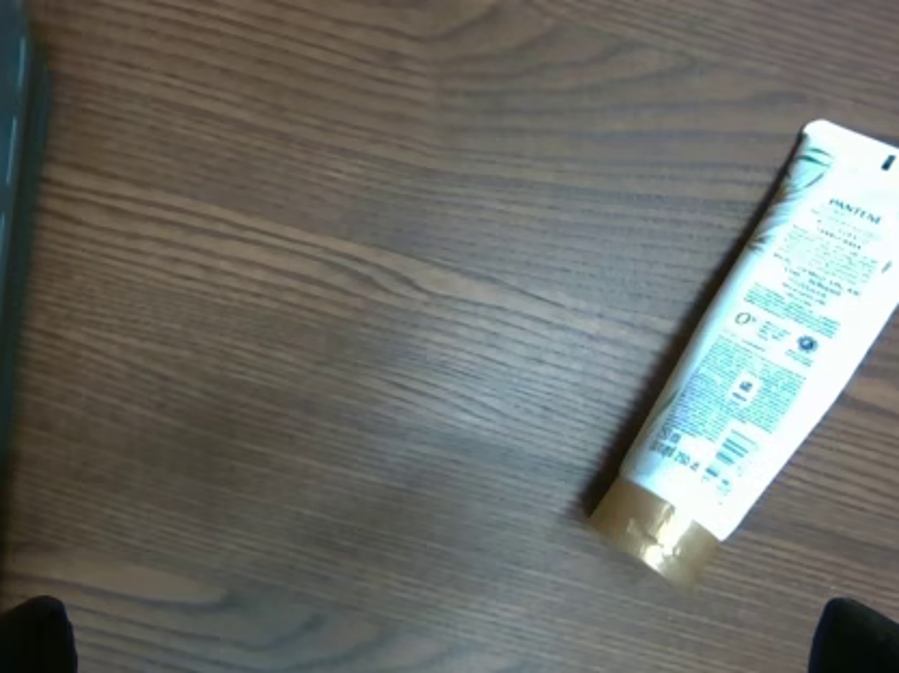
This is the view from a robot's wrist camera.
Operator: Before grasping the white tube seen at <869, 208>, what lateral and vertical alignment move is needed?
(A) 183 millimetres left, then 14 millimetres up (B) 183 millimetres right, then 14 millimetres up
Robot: B
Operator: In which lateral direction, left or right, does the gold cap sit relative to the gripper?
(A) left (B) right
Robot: B
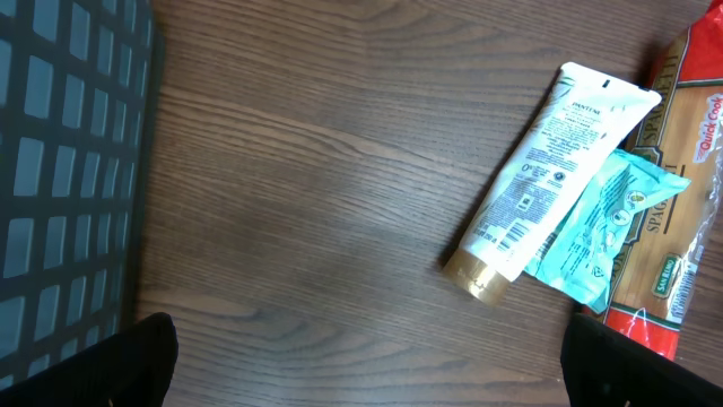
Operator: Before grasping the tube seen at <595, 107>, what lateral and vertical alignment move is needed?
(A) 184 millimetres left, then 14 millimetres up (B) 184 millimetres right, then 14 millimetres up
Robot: B
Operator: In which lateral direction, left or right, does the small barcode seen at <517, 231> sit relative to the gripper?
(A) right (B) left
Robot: A
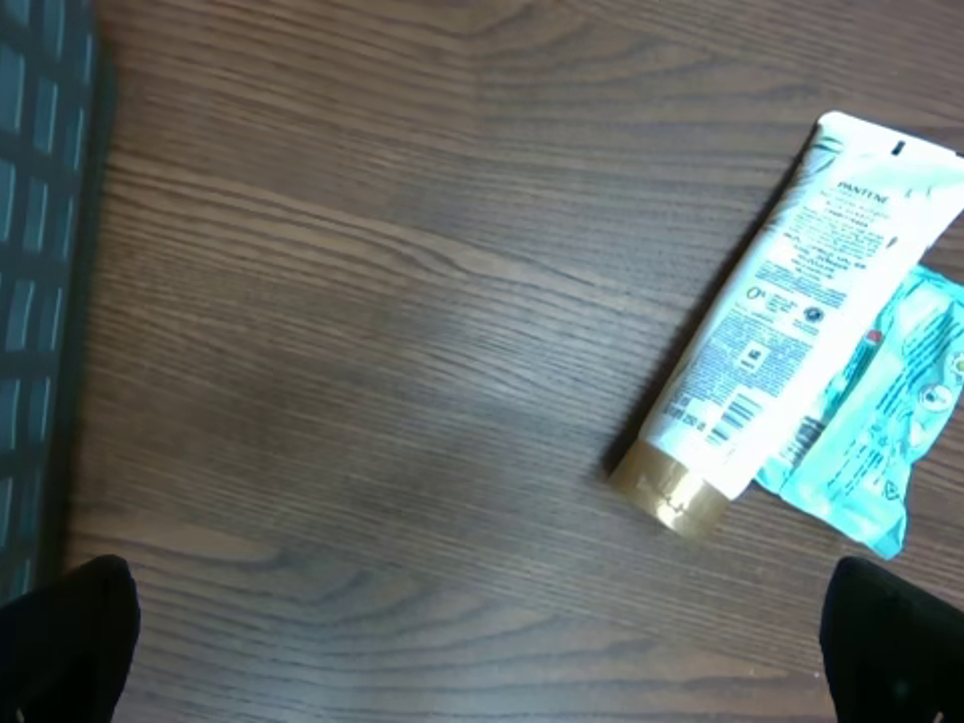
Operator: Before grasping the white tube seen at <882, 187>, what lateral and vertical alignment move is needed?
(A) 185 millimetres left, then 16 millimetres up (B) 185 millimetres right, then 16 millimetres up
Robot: B
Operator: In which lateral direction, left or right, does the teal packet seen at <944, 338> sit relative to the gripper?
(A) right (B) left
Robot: A
